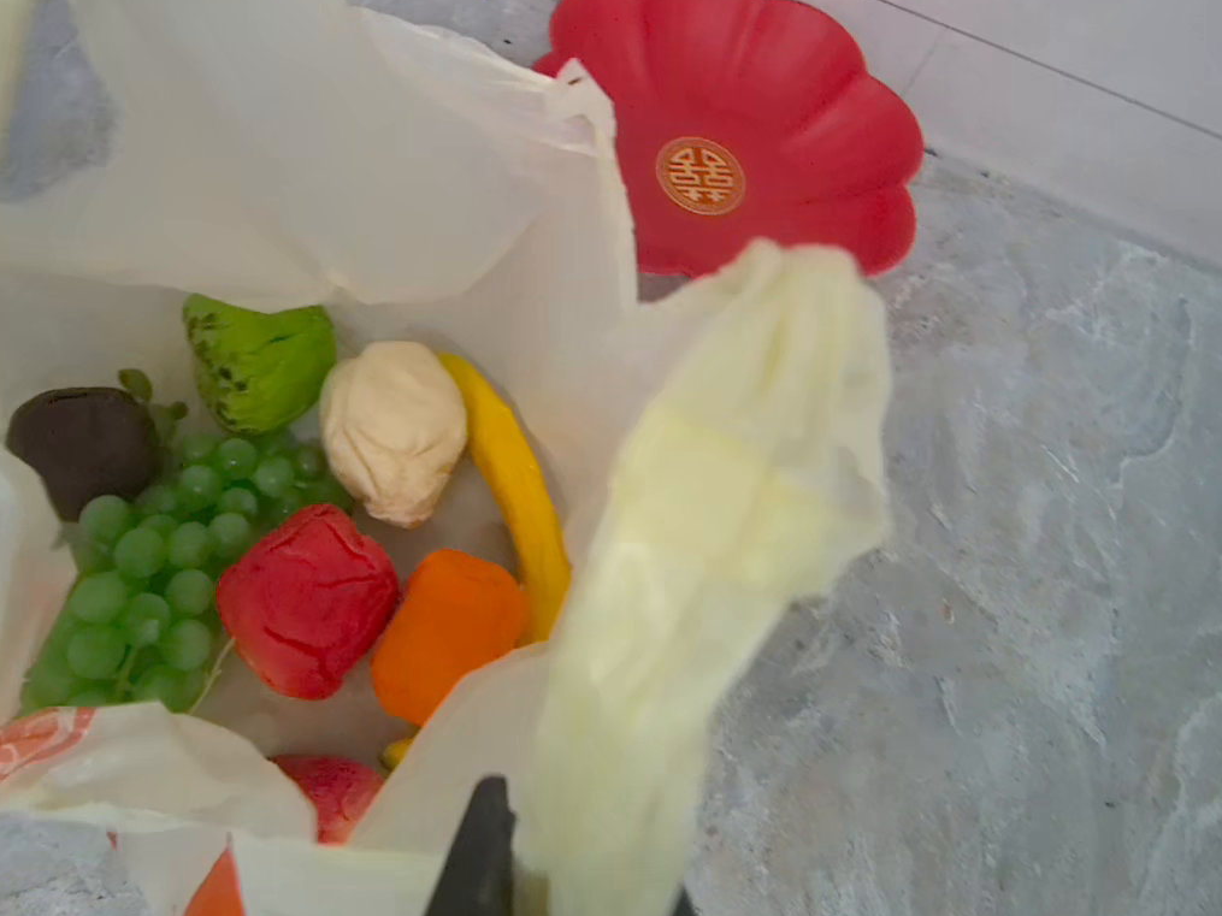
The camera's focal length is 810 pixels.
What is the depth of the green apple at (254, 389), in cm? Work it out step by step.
Actual size ~ 5.5 cm
Opposite edges: (250, 435), (262, 313)
Size in the image = sqrt((262 - 250)**2 + (435 - 313)**2) = 123 px
Distance = focal length * actual size / size in the image = 810 * 5.5 / 123 = 36.2 cm
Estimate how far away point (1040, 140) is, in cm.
57.1
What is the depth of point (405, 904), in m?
0.140
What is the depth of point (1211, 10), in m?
0.476
